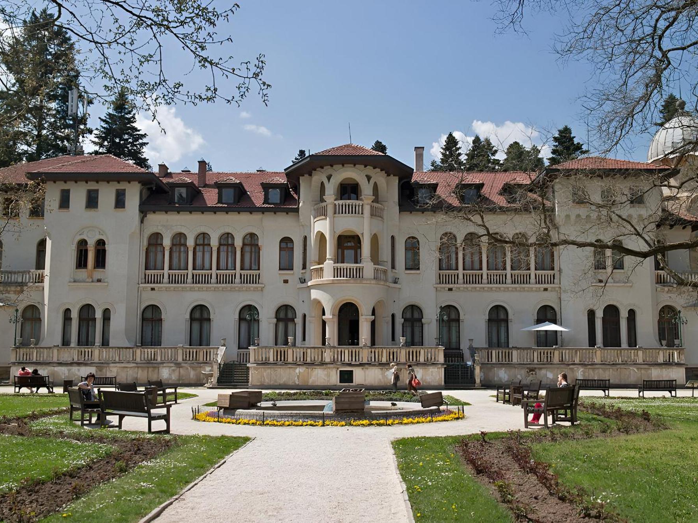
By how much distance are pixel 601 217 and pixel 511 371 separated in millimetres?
16148

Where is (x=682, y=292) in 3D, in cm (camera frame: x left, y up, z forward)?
(-1698, -158, 3494)

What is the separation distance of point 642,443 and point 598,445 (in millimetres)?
831

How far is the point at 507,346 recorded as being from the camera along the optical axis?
123ft

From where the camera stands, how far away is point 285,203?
127 feet

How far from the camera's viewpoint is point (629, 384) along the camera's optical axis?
3253 cm

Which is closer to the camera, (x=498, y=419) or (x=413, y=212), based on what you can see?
(x=498, y=419)

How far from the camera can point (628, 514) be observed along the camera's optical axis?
26.3 feet

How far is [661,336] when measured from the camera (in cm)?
3788

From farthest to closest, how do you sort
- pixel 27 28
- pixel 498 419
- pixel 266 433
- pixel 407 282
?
1. pixel 407 282
2. pixel 498 419
3. pixel 266 433
4. pixel 27 28

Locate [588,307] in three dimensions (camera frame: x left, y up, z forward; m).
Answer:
(-12.75, -2.46, 36.54)

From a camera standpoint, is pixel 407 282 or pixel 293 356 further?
pixel 407 282

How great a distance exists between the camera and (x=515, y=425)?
56.1ft

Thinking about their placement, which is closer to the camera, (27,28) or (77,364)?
(27,28)

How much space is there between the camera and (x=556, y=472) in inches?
407

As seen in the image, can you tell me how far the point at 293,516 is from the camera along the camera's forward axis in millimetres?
8558

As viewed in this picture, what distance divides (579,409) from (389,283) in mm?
17136

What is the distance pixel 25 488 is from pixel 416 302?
29.6 meters

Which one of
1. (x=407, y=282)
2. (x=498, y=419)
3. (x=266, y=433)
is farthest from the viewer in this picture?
(x=407, y=282)

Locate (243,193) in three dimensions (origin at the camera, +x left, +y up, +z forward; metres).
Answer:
(6.09, 3.92, 39.97)

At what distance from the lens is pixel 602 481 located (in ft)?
31.7

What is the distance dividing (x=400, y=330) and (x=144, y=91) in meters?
29.6

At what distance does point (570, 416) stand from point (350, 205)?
20904 mm
